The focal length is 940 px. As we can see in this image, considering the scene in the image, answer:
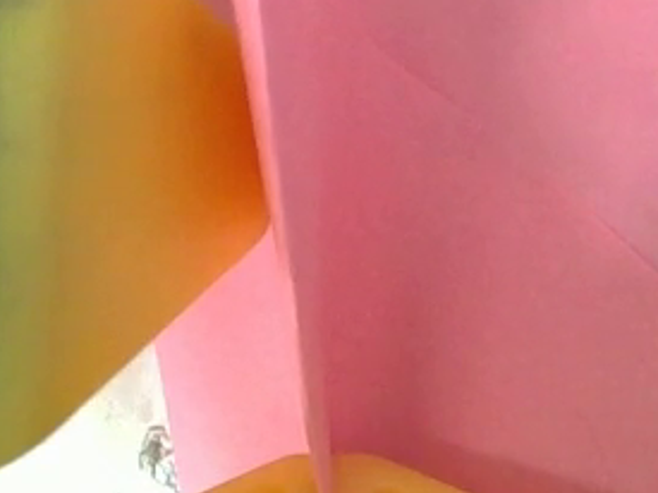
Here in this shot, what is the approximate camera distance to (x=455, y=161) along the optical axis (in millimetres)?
89

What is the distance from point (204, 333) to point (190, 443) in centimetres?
1.3

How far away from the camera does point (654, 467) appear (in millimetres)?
86

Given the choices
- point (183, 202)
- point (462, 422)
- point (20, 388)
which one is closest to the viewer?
point (20, 388)

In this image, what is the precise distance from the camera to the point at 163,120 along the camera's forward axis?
6.7 cm

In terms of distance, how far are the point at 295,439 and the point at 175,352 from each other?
17 millimetres

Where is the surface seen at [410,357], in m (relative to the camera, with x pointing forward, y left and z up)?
(0.094, -0.008, -0.011)

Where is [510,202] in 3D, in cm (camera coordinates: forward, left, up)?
(8.8, -1.7, 0.4)

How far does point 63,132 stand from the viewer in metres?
0.052

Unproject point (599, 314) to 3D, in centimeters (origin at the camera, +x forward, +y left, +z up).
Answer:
(8.6, -2.4, -0.6)

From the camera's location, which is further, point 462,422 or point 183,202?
point 462,422

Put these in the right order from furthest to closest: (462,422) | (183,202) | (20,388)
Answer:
(462,422)
(183,202)
(20,388)

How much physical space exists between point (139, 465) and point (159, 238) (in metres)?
0.051

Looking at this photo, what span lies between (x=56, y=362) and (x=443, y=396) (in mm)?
48

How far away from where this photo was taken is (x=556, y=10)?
83 mm

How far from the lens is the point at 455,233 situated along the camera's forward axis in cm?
9.0

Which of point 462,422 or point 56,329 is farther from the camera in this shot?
point 462,422

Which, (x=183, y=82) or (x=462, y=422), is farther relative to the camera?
(x=462, y=422)

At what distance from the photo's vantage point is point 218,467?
0.349ft

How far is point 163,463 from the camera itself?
0.359ft

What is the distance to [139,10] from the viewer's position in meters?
0.062

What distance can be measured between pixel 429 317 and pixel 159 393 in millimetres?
34
